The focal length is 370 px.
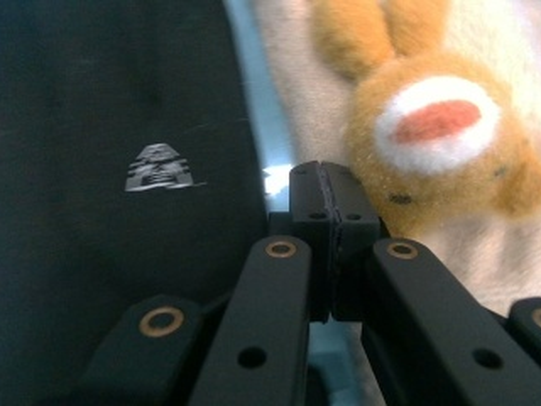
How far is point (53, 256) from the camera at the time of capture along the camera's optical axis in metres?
0.107

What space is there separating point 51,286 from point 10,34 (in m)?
0.075

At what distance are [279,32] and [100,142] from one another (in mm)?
60

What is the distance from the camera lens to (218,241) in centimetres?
11.2

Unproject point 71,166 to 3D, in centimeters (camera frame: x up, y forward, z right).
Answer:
(1.0, 10.7, -5.5)

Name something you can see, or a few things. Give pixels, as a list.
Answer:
- tan plush rabbit (445, 134)

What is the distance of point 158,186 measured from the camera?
10.8cm

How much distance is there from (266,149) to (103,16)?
0.063 m

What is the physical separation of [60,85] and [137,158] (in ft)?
0.100

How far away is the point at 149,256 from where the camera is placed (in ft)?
0.349

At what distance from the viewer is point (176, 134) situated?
0.368 ft

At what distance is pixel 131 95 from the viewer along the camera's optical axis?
0.110 meters

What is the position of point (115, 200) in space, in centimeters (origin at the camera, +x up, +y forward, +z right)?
(0.1, 10.6, -4.3)

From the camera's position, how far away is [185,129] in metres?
0.113

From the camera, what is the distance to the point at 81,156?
0.107 m
